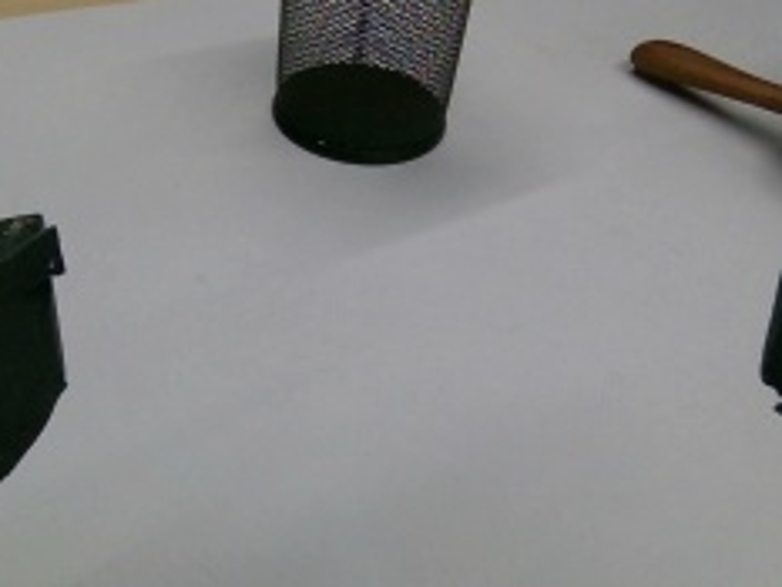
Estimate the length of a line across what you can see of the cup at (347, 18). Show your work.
Real size ≈ 7.6 cm
Edge pixels: (281, 17), (466, 20)
Size in the image = √((466 - 281)² + (20 - 17)²) = 185 px
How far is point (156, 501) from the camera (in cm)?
19.3
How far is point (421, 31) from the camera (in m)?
0.29
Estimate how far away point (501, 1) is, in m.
0.49
